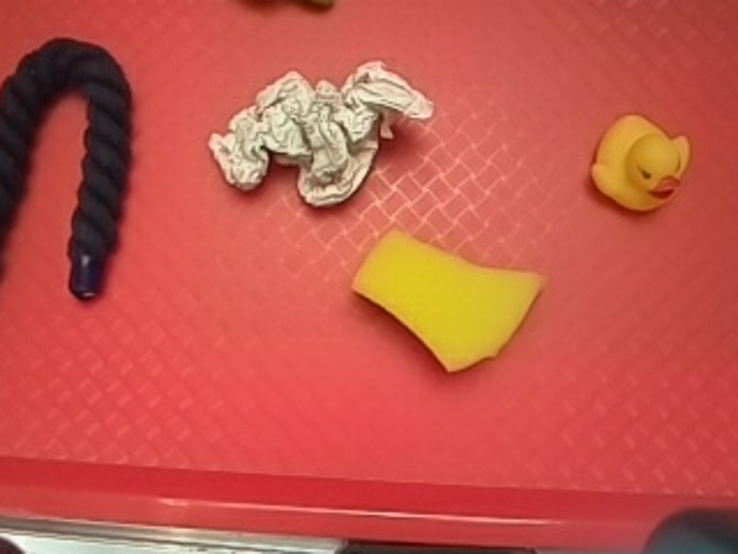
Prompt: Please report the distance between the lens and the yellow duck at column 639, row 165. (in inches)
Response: 11 in

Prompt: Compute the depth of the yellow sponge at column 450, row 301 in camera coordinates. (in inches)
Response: 11 in

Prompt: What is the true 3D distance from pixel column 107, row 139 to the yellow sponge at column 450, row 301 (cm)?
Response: 14 cm

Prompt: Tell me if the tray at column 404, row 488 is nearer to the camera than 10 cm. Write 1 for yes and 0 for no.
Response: 0

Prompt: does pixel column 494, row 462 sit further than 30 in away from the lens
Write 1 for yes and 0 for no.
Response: 0

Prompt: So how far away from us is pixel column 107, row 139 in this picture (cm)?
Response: 29 cm

